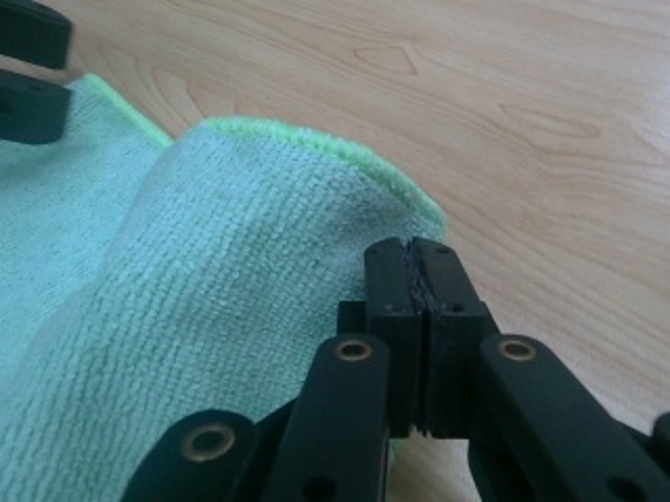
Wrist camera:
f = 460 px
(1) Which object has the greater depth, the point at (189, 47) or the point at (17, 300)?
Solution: The point at (189, 47).
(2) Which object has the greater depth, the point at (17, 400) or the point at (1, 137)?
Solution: The point at (1, 137).
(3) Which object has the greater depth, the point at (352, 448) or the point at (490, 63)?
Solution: The point at (490, 63).
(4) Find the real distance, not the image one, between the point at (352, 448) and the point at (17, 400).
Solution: 0.076 m.
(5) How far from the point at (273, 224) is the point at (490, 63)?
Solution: 0.130 m.
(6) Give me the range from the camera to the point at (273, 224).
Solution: 0.101 m.
